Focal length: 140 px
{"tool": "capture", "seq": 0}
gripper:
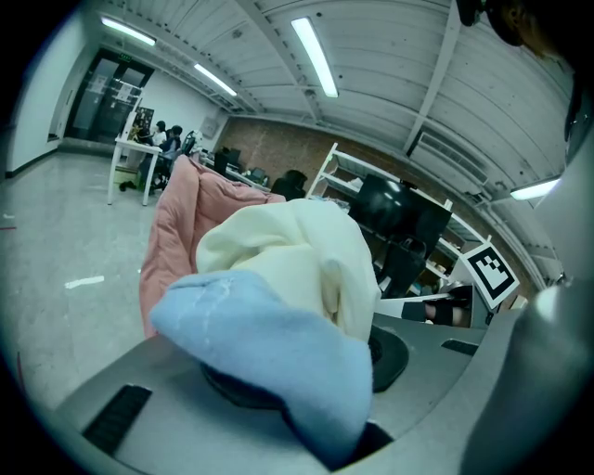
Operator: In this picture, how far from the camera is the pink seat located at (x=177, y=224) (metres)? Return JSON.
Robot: {"estimate_m": 0.39}
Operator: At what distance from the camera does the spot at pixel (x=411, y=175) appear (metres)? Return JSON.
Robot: {"estimate_m": 2.13}
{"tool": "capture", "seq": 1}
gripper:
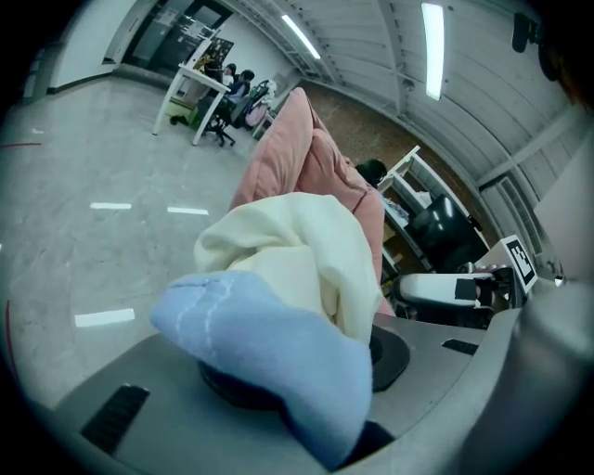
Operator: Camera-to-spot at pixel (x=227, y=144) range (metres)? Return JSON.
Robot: {"estimate_m": 1.92}
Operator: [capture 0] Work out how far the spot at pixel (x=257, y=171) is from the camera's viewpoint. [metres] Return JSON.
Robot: {"estimate_m": 2.98}
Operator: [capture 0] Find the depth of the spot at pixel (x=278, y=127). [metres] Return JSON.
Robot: {"estimate_m": 3.14}
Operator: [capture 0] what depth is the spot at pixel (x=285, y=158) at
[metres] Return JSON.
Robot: {"estimate_m": 3.09}
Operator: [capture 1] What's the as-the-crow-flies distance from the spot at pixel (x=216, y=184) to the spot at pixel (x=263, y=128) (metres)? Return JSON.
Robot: {"estimate_m": 3.28}
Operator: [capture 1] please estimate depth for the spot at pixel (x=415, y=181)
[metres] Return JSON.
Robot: {"estimate_m": 1.97}
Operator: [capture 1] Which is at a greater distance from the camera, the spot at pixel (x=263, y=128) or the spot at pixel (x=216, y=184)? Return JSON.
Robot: {"estimate": "spot at pixel (x=263, y=128)"}
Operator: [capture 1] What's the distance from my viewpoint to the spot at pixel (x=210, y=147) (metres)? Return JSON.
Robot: {"estimate_m": 1.51}
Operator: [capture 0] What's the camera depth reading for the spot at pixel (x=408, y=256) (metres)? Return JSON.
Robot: {"estimate_m": 1.23}
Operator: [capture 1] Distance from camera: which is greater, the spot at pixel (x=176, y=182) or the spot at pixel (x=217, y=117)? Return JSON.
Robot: {"estimate": "spot at pixel (x=217, y=117)"}
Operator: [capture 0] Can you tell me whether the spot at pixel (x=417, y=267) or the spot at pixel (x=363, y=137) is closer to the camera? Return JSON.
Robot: {"estimate": "spot at pixel (x=417, y=267)"}
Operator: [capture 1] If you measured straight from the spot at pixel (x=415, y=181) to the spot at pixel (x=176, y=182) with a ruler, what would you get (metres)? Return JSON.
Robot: {"estimate_m": 3.23}
